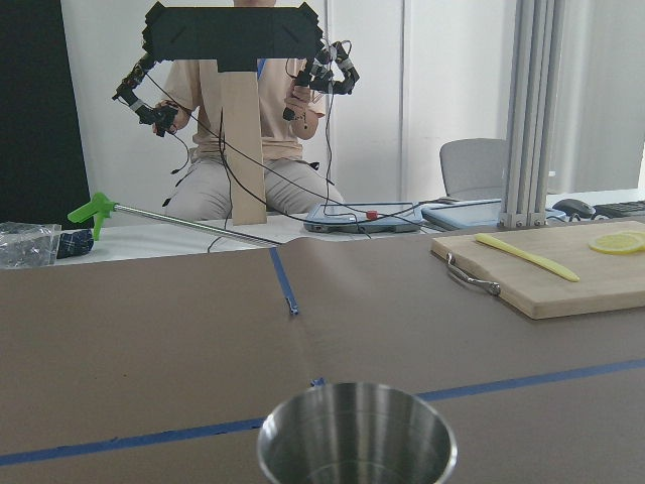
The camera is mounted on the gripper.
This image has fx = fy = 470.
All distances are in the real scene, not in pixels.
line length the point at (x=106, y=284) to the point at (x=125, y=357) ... 8 inches
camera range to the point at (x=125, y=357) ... 15 inches
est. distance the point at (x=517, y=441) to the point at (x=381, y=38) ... 101 inches
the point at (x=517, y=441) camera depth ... 11 inches
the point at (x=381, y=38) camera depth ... 99 inches
